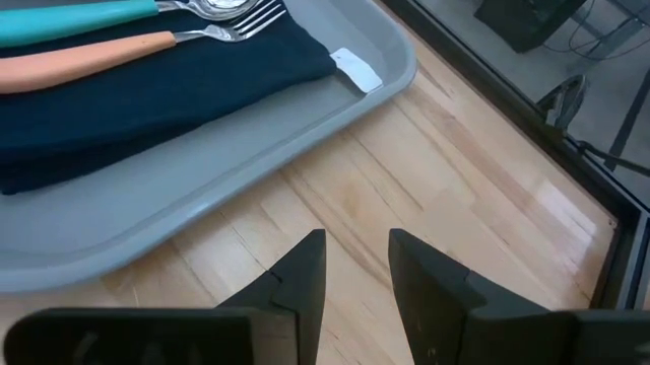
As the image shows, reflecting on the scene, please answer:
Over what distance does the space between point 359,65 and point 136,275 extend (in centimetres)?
23.3

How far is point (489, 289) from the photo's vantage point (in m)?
0.065

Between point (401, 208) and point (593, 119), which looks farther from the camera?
point (593, 119)

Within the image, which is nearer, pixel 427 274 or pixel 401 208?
pixel 427 274

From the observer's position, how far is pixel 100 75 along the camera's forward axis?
199 mm

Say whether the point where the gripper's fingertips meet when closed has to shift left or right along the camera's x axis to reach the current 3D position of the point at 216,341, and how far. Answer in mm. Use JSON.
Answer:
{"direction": "left", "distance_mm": 22}

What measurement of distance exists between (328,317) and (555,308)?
17.7 cm

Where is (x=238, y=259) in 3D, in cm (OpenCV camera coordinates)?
(-5.0, 4.2, 18.4)

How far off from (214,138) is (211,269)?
87 millimetres

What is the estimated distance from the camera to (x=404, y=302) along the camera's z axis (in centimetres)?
9.0

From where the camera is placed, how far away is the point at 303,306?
2.39 inches

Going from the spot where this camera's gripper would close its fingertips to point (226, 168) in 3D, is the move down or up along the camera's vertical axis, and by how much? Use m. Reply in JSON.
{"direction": "up", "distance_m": 0.028}

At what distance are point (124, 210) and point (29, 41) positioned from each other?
0.119 m

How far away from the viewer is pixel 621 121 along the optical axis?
202.7 cm

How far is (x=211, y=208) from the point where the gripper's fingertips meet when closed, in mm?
94

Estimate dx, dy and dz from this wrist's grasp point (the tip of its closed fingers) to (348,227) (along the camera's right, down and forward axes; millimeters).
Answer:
(4, 10, 109)

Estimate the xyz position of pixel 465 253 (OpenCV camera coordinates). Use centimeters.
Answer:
(10.2, 5.1, 24.0)

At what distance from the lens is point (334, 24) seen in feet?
1.046

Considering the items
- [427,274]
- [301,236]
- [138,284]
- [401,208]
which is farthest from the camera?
[401,208]

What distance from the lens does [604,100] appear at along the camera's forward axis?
6.818ft

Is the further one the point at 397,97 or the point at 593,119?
the point at 593,119

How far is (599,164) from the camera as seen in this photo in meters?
0.317

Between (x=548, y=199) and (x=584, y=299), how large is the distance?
89 millimetres

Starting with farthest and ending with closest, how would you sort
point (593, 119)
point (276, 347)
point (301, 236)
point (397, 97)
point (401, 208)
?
point (593, 119) > point (397, 97) > point (401, 208) > point (301, 236) > point (276, 347)

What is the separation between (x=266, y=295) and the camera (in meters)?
0.062

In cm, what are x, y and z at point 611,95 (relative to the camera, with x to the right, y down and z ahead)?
(186.0, -57.9, 212.3)

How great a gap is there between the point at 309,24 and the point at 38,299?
0.924 feet
